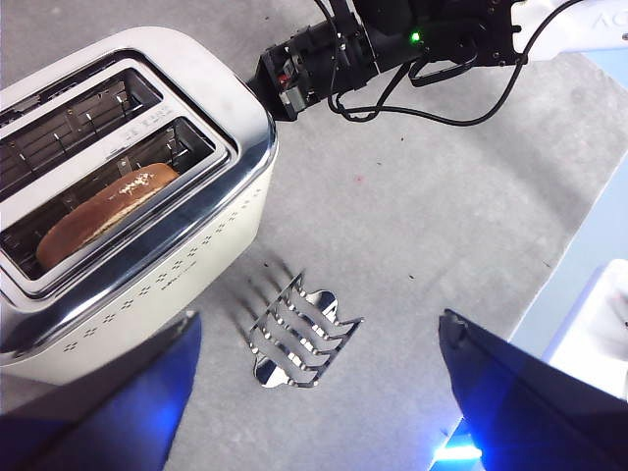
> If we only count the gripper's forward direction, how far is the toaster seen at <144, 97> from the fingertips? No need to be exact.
9 inches
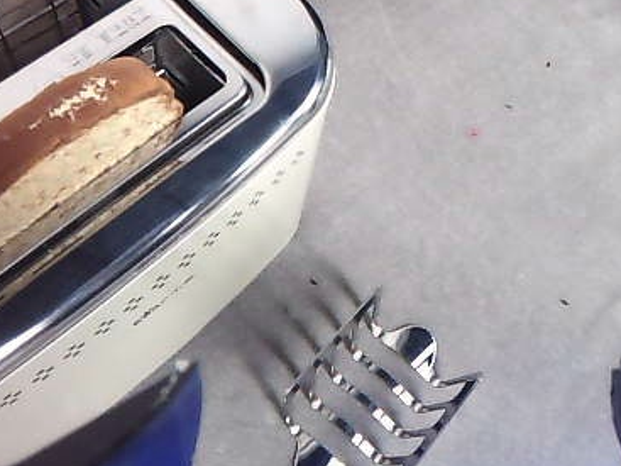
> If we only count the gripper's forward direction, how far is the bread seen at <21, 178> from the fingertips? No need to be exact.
4 inches
